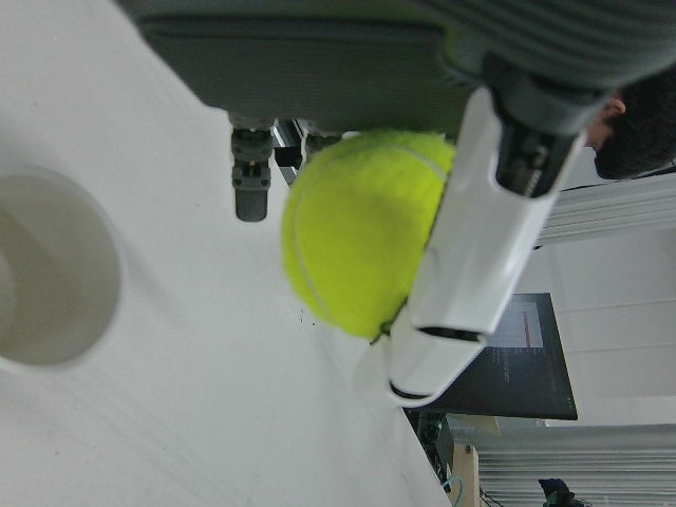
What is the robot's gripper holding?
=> A tennis ball
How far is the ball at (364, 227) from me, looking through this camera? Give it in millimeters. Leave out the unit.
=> 116
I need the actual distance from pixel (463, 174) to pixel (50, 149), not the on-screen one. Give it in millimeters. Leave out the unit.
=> 328
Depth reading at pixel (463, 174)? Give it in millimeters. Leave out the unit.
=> 79
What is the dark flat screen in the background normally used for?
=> It is normally used to display text and images from a computer.
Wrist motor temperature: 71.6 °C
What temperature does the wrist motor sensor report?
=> The wrist motor sensor reports 71.6 °C.
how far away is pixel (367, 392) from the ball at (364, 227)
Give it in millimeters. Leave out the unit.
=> 50
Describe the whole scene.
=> A robot hand with grey and white parts holds a fuzzy yellow-green ball above a white surface, with a round white container at the left. The view is tilted, and in the background there is a dark screen, a pale wall and part of a person's head with dark hair.
